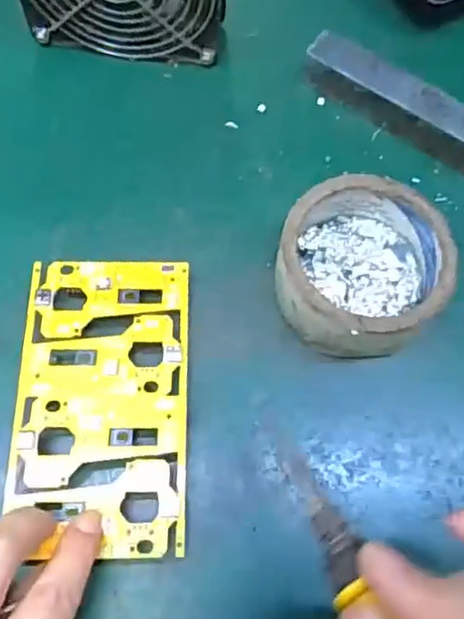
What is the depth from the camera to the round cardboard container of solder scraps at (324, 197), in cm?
32.4
